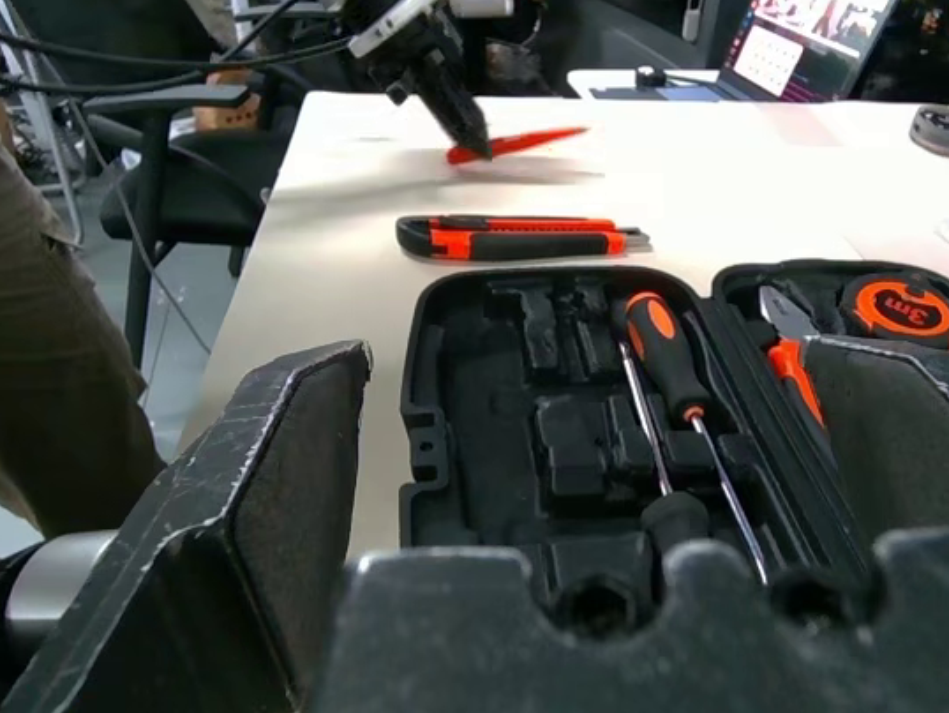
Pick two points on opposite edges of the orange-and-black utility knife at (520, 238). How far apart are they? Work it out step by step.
True size ~ 15.2 cm
Endpoints: (397, 238), (646, 238)
Apparent size = 646 - 397 = 249 px
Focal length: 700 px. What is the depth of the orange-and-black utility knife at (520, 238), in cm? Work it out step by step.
Distance = focal length * true size / apparent size = 700 * 15.2 / 249 = 42.7 cm
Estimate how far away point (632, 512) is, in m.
0.251
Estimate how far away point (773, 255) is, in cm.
44.0
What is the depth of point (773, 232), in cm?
46.5
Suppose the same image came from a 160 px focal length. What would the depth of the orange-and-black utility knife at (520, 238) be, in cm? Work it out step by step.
Distance = focal length * true size / apparent size = 160 * 15.2 / 249 = 9.8 cm
